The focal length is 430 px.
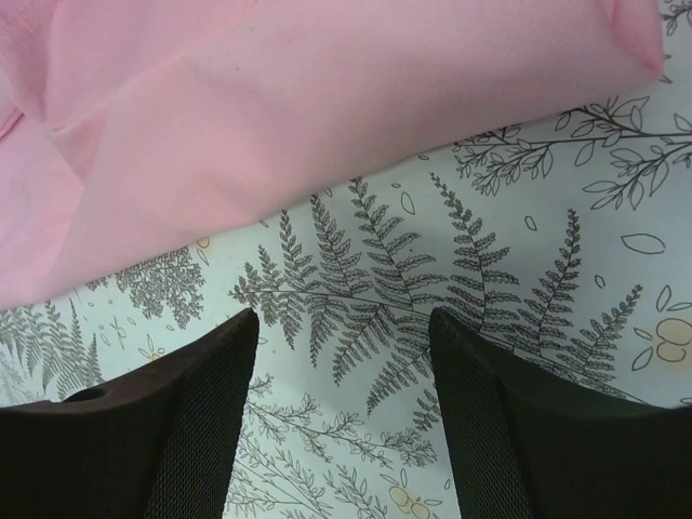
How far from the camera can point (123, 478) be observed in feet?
0.206

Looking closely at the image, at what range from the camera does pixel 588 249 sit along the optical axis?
12.3 cm

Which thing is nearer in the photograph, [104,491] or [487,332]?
[104,491]

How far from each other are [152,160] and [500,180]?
0.135 m

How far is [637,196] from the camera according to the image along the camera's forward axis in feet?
0.375

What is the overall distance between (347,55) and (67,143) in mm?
150

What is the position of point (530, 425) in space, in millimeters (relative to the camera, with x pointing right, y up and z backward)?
(30, -26, -68)

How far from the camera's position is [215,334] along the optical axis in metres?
0.116

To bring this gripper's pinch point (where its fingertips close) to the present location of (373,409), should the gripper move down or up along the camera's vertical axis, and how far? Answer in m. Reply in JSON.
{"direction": "down", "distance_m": 0.041}

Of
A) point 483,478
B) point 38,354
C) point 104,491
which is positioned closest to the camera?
point 104,491

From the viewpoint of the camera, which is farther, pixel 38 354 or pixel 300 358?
pixel 38 354

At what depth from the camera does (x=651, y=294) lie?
0.119 m

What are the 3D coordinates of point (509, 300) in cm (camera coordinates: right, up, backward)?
(5.3, -1.2, -13.8)

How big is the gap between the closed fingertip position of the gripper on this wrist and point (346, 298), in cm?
2.0

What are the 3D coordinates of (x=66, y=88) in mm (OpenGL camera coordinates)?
(-122, 77, -183)

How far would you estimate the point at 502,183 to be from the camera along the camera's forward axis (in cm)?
13.0

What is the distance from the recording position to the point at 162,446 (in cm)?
7.4

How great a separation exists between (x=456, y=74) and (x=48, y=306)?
0.303m

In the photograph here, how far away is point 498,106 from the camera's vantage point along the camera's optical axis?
11.3 cm

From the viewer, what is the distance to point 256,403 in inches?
8.28

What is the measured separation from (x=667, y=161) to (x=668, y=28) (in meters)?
0.032

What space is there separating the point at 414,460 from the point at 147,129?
0.568 feet

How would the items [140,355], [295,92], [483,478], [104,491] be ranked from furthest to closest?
1. [140,355]
2. [295,92]
3. [483,478]
4. [104,491]

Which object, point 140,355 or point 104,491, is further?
point 140,355

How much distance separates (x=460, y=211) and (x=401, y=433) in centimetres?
9.4

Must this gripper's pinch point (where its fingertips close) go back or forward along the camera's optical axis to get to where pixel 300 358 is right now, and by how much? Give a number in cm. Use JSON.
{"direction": "forward", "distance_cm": 4.0}

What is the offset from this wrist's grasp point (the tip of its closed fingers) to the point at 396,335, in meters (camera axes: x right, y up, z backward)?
(0.020, -0.008, -0.013)
